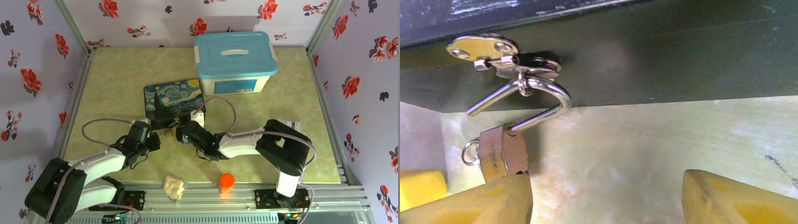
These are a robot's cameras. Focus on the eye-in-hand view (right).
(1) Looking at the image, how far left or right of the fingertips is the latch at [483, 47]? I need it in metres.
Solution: left 0.035
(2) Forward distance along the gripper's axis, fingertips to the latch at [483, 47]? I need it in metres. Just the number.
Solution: 0.010
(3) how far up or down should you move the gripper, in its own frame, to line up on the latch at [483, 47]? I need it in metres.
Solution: up 0.042
